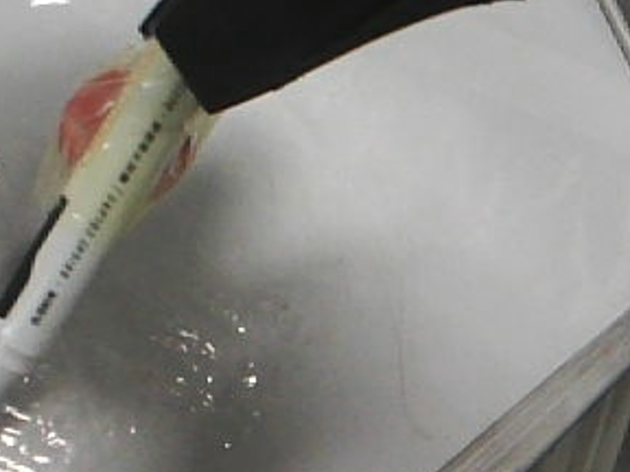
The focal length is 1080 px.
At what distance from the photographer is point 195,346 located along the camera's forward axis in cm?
29.1

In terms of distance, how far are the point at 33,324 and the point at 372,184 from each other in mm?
189

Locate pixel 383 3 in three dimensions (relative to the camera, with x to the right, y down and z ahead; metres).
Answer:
(0.012, -0.043, 0.203)

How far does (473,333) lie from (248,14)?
229 millimetres

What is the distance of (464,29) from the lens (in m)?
0.496

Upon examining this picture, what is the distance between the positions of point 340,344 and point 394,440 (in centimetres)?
3.5

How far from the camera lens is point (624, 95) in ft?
2.062

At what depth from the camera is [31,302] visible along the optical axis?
0.222 metres

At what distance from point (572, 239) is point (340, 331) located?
0.197m

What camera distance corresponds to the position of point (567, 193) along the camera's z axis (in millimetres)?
520

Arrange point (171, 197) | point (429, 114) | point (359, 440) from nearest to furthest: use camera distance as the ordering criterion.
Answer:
point (171, 197), point (359, 440), point (429, 114)

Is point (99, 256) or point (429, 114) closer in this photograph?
point (99, 256)

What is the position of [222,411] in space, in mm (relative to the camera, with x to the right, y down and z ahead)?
(-25, 48, 289)

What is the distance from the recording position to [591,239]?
20.59 inches

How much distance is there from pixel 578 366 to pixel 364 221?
0.450 feet

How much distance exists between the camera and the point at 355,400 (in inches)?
13.25

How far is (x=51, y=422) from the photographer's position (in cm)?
24.3

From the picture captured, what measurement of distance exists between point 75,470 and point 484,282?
223mm

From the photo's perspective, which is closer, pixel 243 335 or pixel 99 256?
pixel 99 256

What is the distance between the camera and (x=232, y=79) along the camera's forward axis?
0.208 m

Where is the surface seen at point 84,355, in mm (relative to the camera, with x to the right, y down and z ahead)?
(-56, 29, 258)

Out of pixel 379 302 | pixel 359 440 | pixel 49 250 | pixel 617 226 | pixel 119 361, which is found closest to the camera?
pixel 49 250

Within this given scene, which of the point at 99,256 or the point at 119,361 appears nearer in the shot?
the point at 99,256
